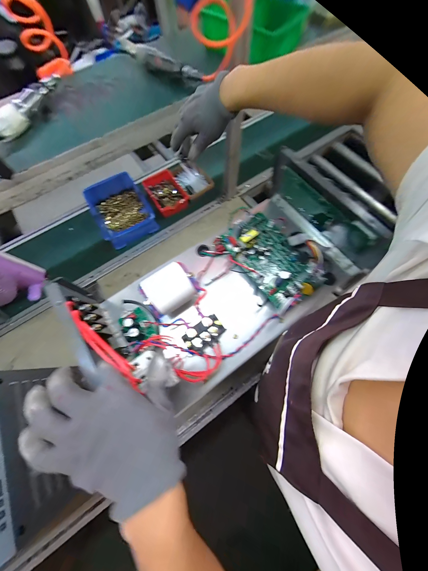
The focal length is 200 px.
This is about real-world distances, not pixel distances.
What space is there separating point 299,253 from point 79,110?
2.187 ft

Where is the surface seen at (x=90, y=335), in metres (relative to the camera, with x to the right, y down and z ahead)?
(-0.153, 0.062, 0.242)

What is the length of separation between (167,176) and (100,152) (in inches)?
16.71

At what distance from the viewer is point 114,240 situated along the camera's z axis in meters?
0.777

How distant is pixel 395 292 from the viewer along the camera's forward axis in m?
0.187

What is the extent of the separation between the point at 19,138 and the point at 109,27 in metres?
1.553

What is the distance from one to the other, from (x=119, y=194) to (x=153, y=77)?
1.499ft

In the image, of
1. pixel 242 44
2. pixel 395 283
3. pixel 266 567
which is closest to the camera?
pixel 395 283

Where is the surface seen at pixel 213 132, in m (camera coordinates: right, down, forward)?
(-0.002, -0.264, 0.339)

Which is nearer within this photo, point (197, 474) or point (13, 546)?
point (13, 546)

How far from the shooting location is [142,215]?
85.3cm

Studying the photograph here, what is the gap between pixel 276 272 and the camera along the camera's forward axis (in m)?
0.391

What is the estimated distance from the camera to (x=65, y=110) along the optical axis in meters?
0.498

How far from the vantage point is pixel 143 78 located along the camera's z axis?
0.531m

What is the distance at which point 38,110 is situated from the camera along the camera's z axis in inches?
18.14

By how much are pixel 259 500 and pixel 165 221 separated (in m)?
1.503

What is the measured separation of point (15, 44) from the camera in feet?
2.163

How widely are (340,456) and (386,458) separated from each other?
33mm

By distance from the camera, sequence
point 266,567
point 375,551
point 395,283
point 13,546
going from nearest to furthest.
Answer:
point 375,551 < point 395,283 < point 13,546 < point 266,567

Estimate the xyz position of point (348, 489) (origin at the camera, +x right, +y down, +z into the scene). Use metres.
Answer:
(0.108, 0.164, 0.158)

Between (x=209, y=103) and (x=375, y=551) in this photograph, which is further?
(x=209, y=103)

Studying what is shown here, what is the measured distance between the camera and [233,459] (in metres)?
1.148

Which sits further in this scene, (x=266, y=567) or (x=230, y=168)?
(x=266, y=567)
